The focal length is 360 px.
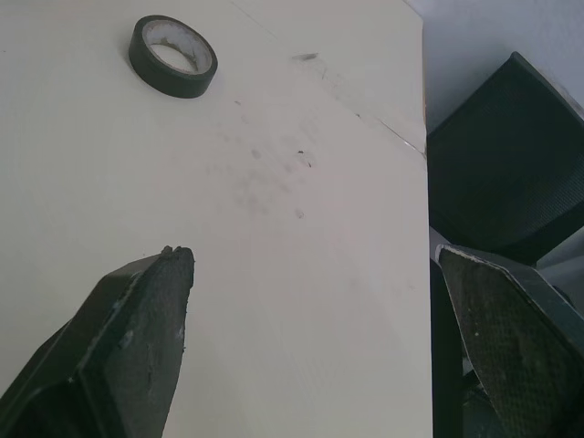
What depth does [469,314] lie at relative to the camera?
0.09 m

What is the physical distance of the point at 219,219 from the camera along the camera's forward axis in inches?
7.72

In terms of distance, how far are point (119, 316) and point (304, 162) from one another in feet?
0.69

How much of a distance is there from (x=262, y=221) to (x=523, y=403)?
16.1 centimetres

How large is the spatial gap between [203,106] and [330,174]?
10.2cm

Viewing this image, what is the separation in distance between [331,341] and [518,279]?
13.8 cm

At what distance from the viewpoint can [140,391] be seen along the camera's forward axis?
0.07 meters

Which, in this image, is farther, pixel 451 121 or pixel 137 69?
pixel 451 121

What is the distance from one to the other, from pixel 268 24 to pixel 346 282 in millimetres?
245

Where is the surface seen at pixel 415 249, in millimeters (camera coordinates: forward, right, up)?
(287, 97, -22)

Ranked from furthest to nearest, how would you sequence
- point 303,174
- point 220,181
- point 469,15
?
point 469,15, point 303,174, point 220,181

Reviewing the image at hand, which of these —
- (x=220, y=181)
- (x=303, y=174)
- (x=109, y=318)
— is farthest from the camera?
(x=303, y=174)

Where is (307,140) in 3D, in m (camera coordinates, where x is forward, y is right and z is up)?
(0.277, 0.012, 0.062)

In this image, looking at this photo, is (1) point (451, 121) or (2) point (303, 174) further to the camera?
(1) point (451, 121)

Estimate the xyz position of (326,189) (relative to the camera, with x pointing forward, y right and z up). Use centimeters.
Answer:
(26.0, 2.4, 2.3)

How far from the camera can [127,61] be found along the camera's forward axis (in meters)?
0.21

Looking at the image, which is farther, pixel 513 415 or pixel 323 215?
pixel 323 215

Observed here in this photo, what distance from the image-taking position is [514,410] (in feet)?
0.23

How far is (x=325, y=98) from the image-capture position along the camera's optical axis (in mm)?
322

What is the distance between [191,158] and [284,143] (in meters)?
0.08

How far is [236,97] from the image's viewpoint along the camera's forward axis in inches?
9.99

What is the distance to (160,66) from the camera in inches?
8.17

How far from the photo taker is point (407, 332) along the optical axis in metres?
0.23
